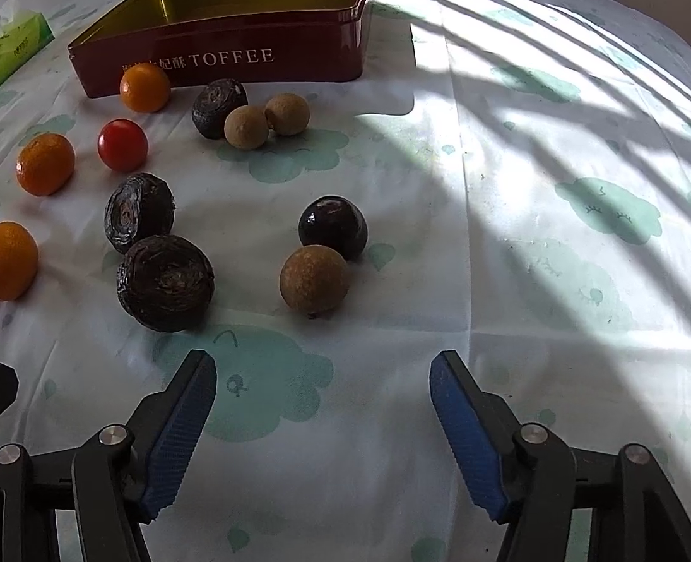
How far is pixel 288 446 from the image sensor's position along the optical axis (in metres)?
0.12

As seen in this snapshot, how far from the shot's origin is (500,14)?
30.4cm

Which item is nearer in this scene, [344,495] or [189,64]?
[344,495]

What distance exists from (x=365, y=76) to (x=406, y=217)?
124mm

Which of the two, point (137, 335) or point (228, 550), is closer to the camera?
point (228, 550)

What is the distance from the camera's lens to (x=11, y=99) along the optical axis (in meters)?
0.28

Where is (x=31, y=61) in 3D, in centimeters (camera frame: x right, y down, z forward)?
(-41.8, -28.8, 32.7)

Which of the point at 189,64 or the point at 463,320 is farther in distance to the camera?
the point at 189,64

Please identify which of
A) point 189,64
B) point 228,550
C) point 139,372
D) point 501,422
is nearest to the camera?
point 501,422

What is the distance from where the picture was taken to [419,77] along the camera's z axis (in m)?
0.23

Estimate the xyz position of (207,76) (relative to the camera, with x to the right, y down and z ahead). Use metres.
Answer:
(-0.095, -0.141, 0.230)

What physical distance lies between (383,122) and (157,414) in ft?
0.61

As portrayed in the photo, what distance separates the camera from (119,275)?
0.13 meters

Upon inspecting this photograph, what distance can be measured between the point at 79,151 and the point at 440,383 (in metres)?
0.26

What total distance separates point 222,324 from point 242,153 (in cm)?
9.9

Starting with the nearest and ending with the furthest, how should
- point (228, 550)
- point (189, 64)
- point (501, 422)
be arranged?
point (501, 422)
point (228, 550)
point (189, 64)

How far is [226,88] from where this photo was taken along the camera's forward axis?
0.19 m

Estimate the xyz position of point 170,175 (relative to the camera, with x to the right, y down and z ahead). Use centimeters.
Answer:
(-9.4, -5.6, 18.8)

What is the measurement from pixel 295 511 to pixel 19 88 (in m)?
0.49

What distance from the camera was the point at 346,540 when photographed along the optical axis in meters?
0.10

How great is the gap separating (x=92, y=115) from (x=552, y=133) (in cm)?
32.4

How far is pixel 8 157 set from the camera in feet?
0.70

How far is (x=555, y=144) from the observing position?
195 millimetres
